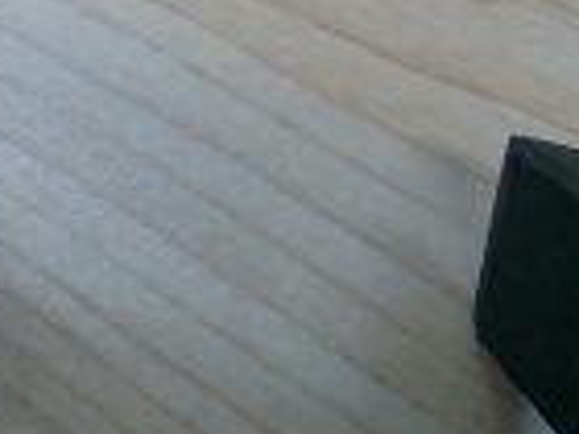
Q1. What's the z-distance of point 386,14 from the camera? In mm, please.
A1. Approximately 131 millimetres.

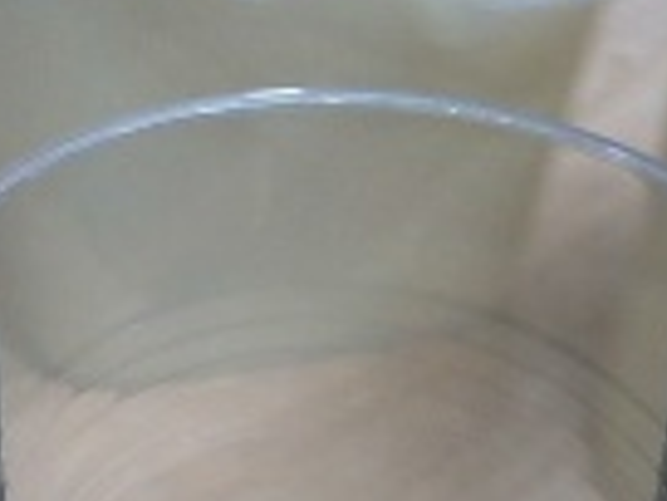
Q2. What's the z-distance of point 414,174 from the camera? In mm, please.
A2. Approximately 130 millimetres.

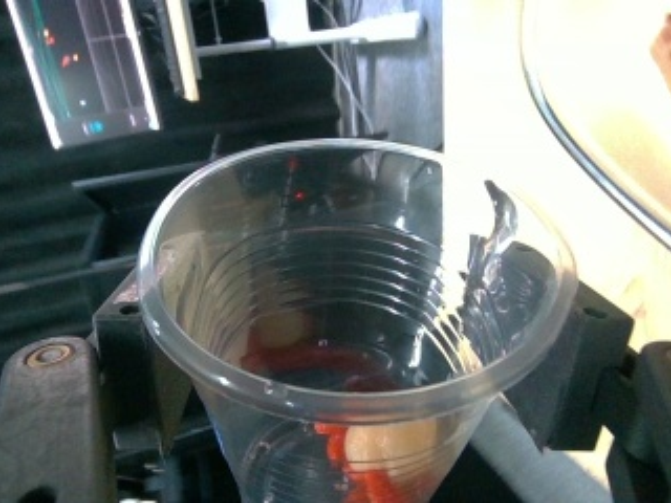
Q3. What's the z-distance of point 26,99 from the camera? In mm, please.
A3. Approximately 1571 millimetres.

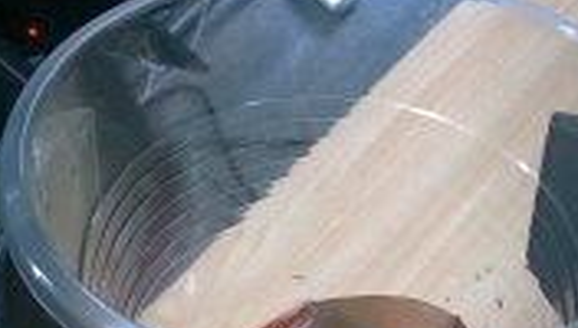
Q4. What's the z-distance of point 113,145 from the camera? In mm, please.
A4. Approximately 109 millimetres.

